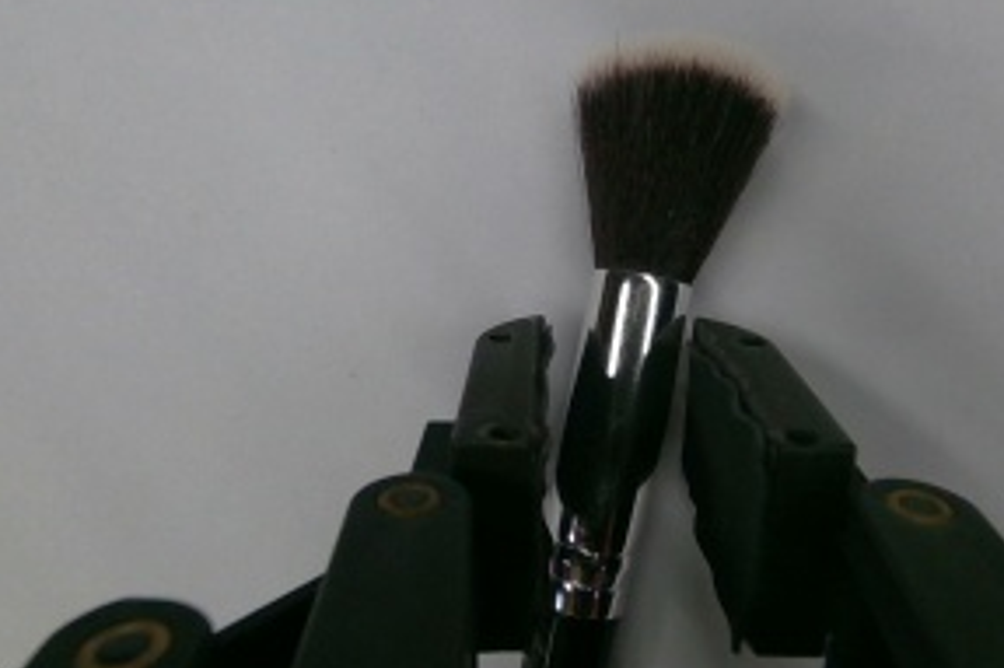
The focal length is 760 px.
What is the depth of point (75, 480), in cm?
12.0
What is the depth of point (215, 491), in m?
0.117
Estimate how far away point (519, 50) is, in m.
0.117
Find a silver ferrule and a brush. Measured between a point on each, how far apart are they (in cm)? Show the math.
Silver ferrule: at (638, 313), depth ≈ 8.5 cm
Brush: at (673, 103), depth ≈ 8.1 cm
Gap across the image ≈ 2.3 cm
Depth gap = 8.5 − 8.1 = 0.4 cm
Distance = √(gap across the image² + depth gap²) = √(2.3² + 0.4²) = 2.3 cm
